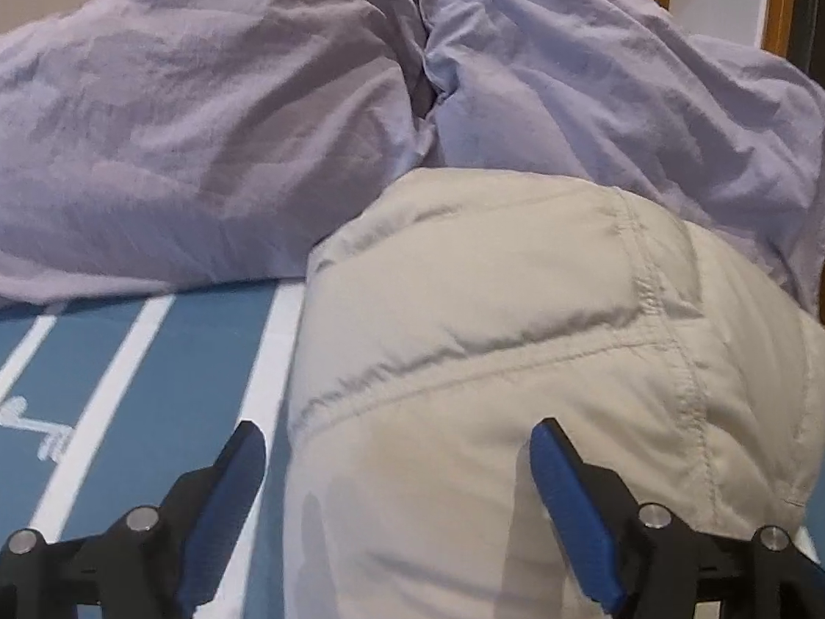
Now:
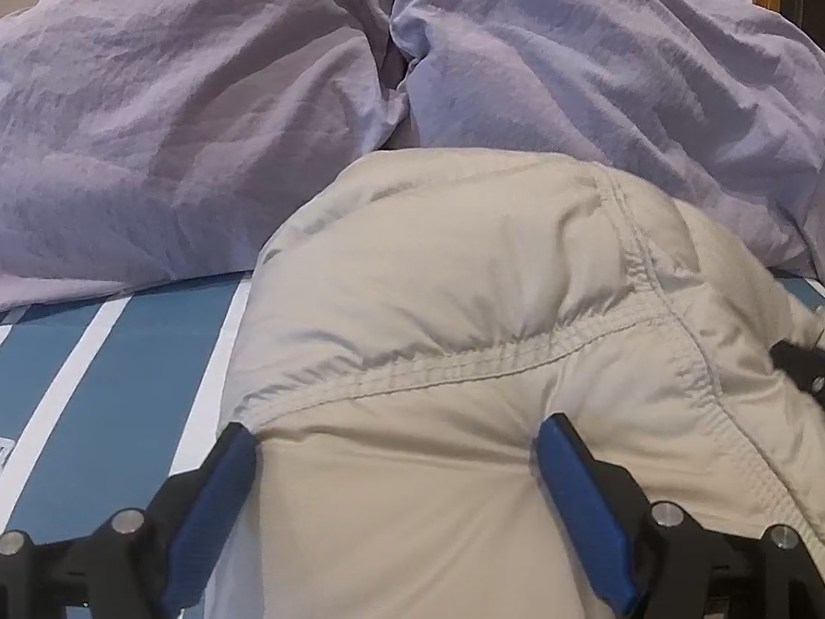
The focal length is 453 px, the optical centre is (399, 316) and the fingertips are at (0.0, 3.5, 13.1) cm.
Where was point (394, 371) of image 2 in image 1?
[425, 375]
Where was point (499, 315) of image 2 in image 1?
[522, 328]
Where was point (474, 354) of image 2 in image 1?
[496, 362]
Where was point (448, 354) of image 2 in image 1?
[473, 361]
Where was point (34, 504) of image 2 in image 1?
[99, 488]
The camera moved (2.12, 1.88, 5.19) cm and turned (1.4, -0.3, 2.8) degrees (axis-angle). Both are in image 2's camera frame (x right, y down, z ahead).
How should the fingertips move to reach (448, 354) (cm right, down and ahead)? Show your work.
In image 1: (473, 361)
Lens distortion: too large to triangulate
Depth by eye: about 12.8 cm
Right of the camera = (x - centre x) * depth / focal length = (448 - 399) * 12.8 / 453 = 1.4 cm
Down from the camera = (y - centre y) * depth / focal length = (354 - 316) * 12.8 / 453 = 1.1 cm
From the fingertips = (right, down, depth) - fingertips = (1.4, 1.1, 12.8) - (0.0, 3.5, 13.1) = (1.4, -2.4, -0.3) cm
If I closed now, would that point be between the fingertips? no
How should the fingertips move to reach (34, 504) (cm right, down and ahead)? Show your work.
In image 1: (99, 488)
Lens distortion: too large to triangulate
Depth by eye: about 18.4 cm
Right of the camera: about -21.5 cm
Down from the camera: about 11.1 cm
From the fingertips = (right, down, depth) - fingertips = (-21.5, 11.1, 18.4) - (0.0, 3.5, 13.1) = (-21.5, 7.6, 5.3) cm
If I closed now, would that point be between the fingertips? no
